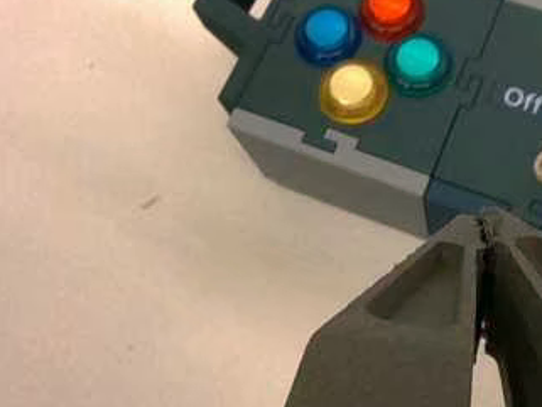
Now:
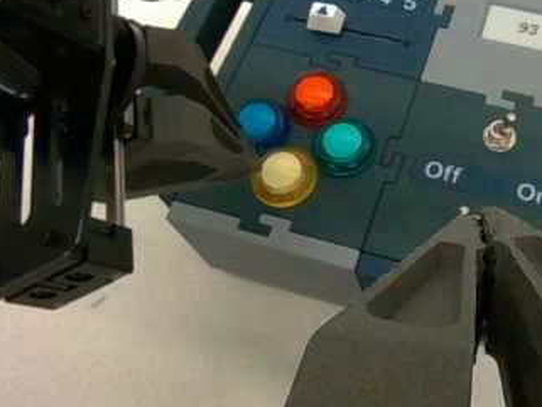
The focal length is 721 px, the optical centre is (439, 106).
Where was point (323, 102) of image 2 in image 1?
[398, 14]
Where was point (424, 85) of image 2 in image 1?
[508, 4]
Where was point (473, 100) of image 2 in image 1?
out of view
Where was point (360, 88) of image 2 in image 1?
[438, 3]
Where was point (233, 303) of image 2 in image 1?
[288, 216]
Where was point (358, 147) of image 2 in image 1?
[434, 66]
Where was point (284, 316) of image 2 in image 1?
[345, 236]
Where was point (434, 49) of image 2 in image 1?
out of view
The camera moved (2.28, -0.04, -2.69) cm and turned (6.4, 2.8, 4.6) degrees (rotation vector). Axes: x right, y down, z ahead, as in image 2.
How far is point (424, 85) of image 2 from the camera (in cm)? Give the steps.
Match in image 1: (508, 4)
Lens distortion: small
With the camera's turn undone = (508, 4) rotated by (-6.4, -2.8, -4.6) degrees = (467, 82)
Disparity in x = 467 - 424 = 43 px
Pixels from centre = 467 - 439 = 28 px
Depth = (focal length · move right - pixels from centre · move ahead) / disparity = (721 · 2.28 - 28 · (-2.69)) / 43 = (1643.88 - (-75.32)) / 43 = 1719.2 / 43 = 40.0 cm
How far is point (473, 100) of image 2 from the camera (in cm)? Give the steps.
Match in image 1: out of view, so can't triangulate
Estimated depth ≈ 38.9 cm
